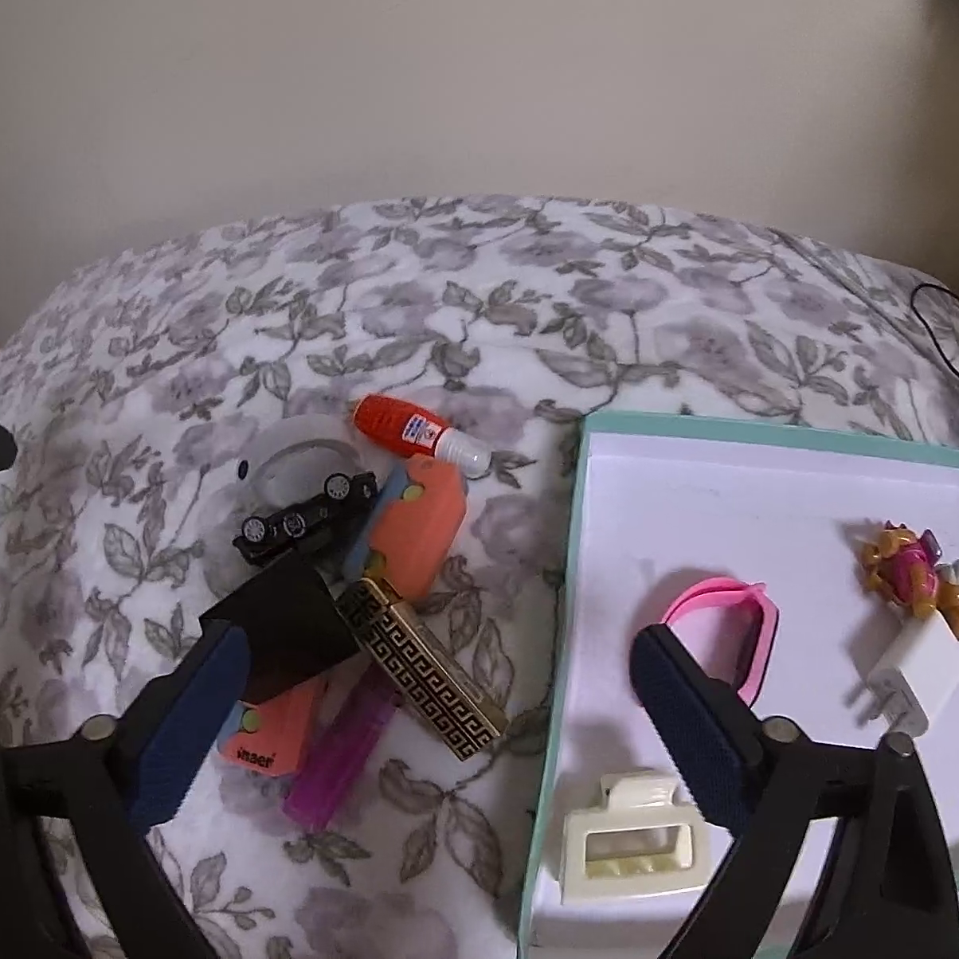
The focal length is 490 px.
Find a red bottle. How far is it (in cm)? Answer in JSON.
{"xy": [407, 426], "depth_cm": 24.4}
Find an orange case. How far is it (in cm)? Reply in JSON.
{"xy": [419, 538], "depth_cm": 20.7}
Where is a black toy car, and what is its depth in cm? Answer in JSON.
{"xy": [307, 522], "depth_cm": 21.4}
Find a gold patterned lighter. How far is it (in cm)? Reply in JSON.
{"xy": [427, 669], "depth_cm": 17.0}
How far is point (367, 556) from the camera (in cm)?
20.8
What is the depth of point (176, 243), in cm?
53.4
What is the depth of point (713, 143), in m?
0.316
